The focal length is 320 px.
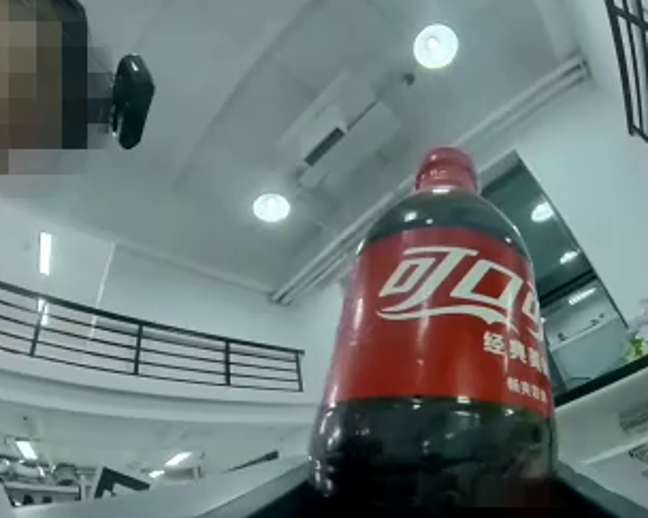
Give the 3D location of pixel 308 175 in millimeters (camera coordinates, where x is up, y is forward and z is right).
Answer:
(1220, 4893, -257)

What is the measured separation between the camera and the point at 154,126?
4730mm

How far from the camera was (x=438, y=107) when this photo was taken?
14.656ft

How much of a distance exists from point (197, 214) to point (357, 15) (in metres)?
3.95

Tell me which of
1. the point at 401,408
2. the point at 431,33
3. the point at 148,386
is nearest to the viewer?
the point at 401,408

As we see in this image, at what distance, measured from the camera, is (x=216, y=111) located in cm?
470.7

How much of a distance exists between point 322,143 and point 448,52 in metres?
1.84

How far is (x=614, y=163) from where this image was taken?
2560mm

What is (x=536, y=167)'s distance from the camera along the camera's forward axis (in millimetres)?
3430

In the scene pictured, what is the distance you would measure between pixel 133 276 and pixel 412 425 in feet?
19.91

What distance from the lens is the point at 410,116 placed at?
4.63 meters

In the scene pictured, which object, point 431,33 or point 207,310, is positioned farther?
point 207,310

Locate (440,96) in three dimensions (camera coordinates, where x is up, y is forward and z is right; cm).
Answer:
(243.3, 434.5, 155.1)

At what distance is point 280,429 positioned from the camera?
515.8 centimetres

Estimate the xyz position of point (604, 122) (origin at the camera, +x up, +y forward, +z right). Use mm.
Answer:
(1804, 2770, 3125)

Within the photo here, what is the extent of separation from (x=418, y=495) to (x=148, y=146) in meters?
5.84

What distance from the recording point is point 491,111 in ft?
14.08

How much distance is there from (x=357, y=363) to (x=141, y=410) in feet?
16.29

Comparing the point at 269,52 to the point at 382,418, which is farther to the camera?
the point at 269,52

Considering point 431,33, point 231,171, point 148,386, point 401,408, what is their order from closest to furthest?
1. point 401,408
2. point 431,33
3. point 148,386
4. point 231,171

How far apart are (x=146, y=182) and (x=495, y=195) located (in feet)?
17.94

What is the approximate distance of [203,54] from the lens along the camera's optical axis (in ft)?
13.49
